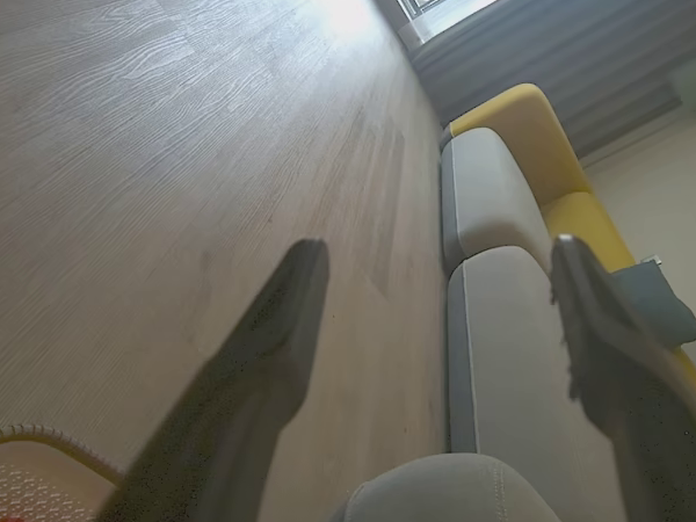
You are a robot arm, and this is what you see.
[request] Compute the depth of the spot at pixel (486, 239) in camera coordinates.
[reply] Approx. 2.01 meters
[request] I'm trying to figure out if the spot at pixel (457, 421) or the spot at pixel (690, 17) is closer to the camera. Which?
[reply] The spot at pixel (457, 421)
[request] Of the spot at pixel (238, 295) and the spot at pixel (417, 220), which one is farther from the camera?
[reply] The spot at pixel (417, 220)
